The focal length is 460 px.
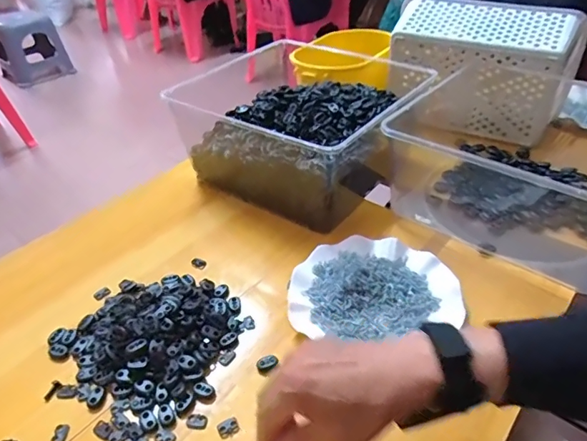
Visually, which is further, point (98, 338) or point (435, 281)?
point (435, 281)

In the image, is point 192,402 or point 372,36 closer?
point 192,402

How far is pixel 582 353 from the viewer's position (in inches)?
12.84

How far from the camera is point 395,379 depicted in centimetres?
31.4

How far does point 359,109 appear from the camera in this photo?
0.689 meters

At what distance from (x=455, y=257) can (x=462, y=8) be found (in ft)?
1.479

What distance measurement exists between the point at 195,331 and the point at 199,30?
254.8 cm

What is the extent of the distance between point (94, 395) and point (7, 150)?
1.901 metres

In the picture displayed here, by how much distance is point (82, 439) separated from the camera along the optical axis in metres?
0.412

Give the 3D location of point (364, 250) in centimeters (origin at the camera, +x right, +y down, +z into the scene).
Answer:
(8.8, 3.7, 57.3)

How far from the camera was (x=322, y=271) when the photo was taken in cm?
53.8

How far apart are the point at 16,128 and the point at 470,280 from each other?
1914mm

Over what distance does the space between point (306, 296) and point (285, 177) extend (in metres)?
0.166

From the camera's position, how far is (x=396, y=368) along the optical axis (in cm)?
31.7

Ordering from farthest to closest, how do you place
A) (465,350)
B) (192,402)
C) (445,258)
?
(445,258) → (192,402) → (465,350)

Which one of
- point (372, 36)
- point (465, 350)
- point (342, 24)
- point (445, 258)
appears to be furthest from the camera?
point (342, 24)

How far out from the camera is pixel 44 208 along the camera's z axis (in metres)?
1.839

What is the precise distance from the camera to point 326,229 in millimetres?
627

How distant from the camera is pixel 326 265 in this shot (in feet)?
1.776

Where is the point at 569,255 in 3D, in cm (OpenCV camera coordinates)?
(34.9, 4.5, 58.3)

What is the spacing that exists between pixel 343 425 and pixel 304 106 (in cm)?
53.1

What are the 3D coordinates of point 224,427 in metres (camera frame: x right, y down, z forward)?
(-0.062, 0.185, 0.415)

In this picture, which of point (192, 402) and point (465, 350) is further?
point (192, 402)
